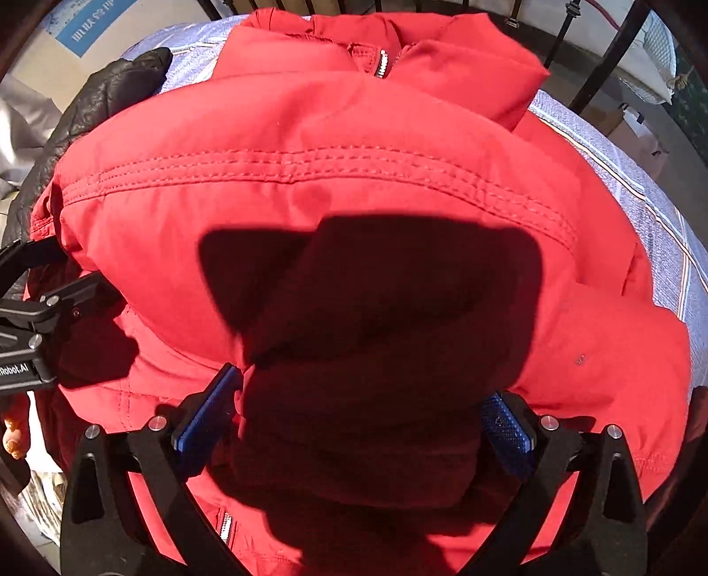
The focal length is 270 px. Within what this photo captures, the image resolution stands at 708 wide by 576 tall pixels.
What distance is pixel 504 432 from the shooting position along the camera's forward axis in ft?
0.233

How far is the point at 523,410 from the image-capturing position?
2.77 inches

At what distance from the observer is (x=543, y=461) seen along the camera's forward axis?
0.048 metres
